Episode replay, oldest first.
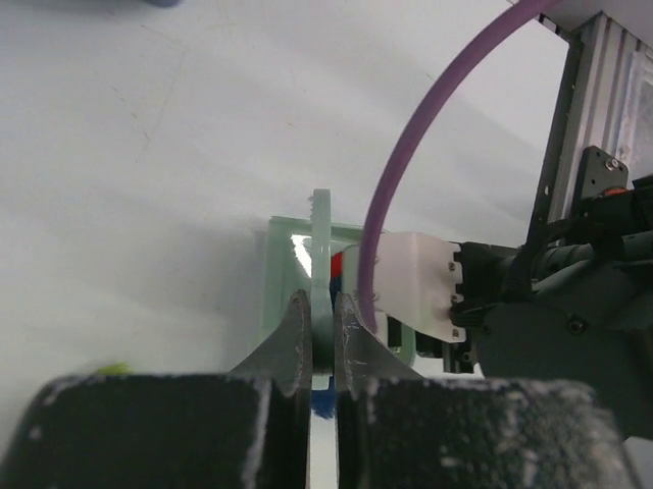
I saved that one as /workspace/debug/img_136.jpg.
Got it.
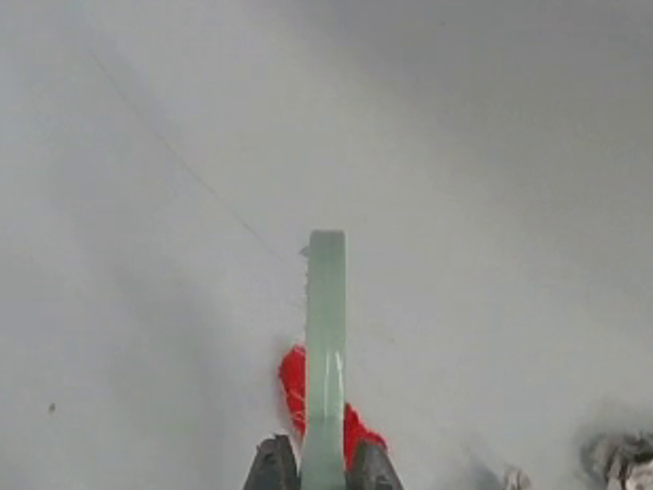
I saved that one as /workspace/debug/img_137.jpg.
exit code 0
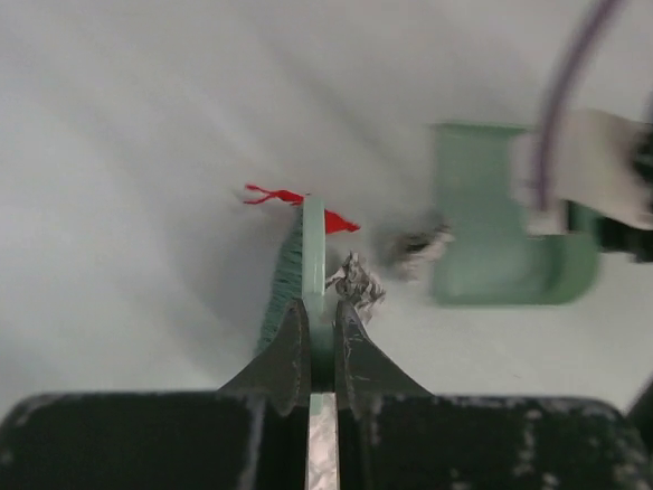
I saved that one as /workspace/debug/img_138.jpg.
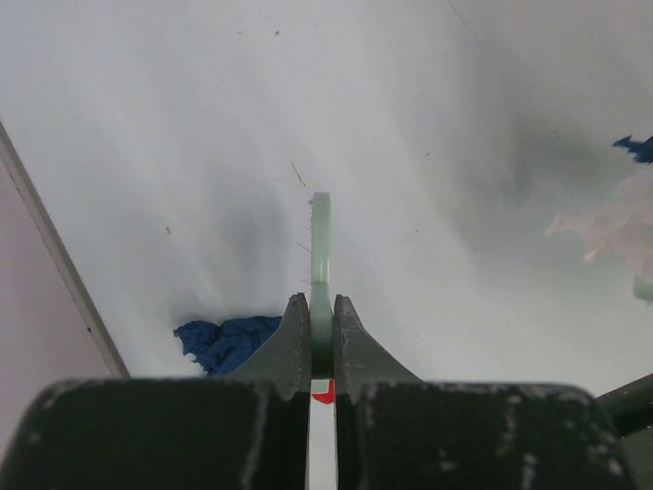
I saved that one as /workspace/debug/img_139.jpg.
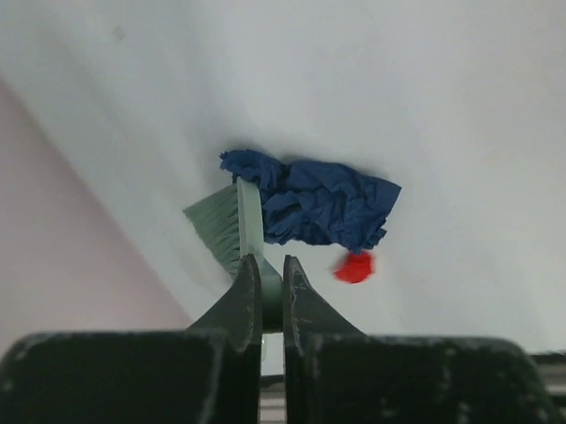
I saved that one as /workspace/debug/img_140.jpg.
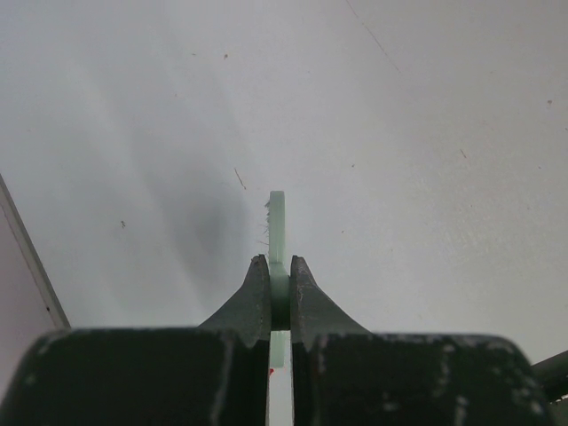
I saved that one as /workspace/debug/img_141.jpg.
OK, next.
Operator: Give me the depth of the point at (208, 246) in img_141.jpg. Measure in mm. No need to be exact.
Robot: 379 millimeters
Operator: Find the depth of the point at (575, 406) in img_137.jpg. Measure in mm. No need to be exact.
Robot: 393 millimeters
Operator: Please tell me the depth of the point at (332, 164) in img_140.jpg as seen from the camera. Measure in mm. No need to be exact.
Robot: 230 millimeters
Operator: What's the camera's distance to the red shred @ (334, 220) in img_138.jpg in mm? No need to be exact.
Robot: 314 millimeters
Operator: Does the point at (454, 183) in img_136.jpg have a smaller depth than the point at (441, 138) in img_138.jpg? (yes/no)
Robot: no
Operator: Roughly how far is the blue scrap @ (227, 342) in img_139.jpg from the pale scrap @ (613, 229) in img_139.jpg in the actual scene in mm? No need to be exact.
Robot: 367 millimeters
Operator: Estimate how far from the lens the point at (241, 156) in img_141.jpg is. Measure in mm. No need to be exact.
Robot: 376 millimeters
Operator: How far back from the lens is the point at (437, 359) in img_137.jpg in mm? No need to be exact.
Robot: 410 millimeters
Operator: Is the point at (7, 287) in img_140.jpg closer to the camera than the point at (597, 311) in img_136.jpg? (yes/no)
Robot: no
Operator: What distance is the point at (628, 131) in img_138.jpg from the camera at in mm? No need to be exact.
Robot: 225 millimeters
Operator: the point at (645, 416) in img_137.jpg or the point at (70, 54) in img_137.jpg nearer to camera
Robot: the point at (645, 416) in img_137.jpg
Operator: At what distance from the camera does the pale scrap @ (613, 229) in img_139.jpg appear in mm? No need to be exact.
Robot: 361 millimeters
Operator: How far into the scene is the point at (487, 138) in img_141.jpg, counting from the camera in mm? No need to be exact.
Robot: 366 millimeters
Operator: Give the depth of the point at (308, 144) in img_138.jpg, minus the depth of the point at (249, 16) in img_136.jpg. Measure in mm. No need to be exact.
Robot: -60 millimeters
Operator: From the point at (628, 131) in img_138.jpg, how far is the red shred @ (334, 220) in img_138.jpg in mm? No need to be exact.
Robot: 182 millimeters
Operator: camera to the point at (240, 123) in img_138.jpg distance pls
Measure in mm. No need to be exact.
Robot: 309 millimeters
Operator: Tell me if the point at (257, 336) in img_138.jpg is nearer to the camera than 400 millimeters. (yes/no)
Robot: yes
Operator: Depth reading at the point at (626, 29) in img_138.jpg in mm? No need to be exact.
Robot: 383 millimeters
